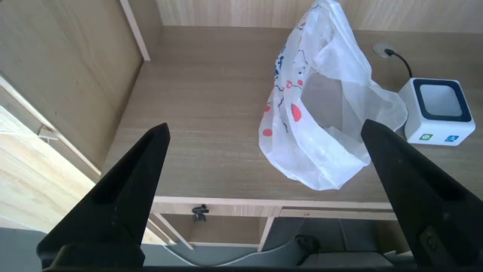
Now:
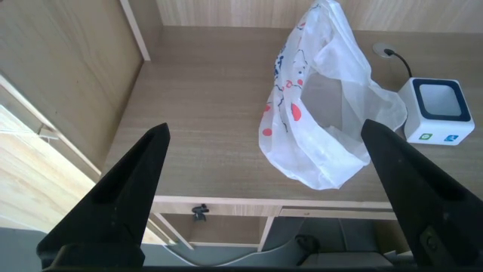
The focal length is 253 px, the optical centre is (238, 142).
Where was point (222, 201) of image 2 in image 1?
[222, 201]
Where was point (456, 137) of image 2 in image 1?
[456, 137]
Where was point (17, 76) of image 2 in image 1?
[17, 77]
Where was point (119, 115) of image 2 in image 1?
[119, 115]
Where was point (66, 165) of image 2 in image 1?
[65, 165]
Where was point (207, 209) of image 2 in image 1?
[207, 210]
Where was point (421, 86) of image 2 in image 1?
[421, 86]
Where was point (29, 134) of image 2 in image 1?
[28, 134]
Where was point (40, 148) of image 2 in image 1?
[40, 148]
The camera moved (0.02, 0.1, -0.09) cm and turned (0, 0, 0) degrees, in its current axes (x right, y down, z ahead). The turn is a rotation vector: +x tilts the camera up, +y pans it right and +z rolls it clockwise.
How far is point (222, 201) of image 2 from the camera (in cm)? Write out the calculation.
In image 1: (222, 201)
Lens distortion: small
Without the rotation = (222, 201) rotated by (0, 0, 0) degrees = (222, 201)
Disparity in x = 222 - 222 = 0 px, too small to triangulate
Depth by eye: about 40.1 cm
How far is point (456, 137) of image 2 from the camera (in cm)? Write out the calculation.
In image 1: (456, 137)
Lens distortion: small
Without the rotation = (456, 137) rotated by (0, 0, 0) degrees = (456, 137)
Disparity in x = 456 - 456 = 0 px, too small to triangulate
Depth by eye: about 43.3 cm
